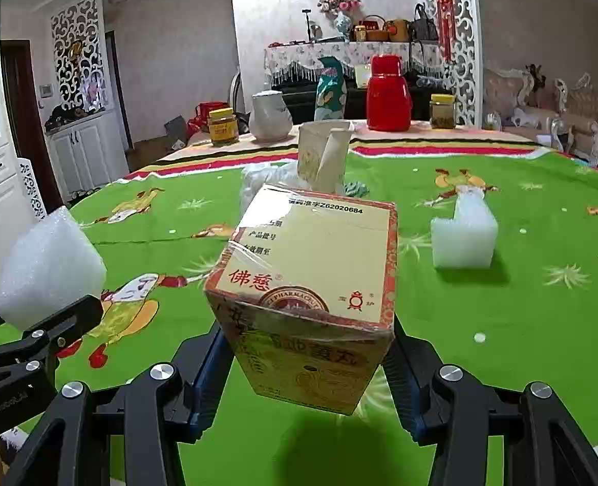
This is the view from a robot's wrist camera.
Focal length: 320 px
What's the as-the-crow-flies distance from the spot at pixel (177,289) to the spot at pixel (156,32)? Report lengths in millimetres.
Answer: About 4319 millimetres, straight-line.
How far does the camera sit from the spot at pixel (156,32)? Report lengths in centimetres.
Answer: Close to 312.7 centimetres.
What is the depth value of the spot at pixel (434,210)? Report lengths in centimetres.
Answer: Depth: 40.7 centimetres.
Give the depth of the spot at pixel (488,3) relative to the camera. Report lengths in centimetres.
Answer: Around 223.5 centimetres.
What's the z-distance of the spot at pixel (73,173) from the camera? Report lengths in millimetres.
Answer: The spot at pixel (73,173) sits about 2808 millimetres away.
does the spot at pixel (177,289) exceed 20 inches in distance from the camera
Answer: No
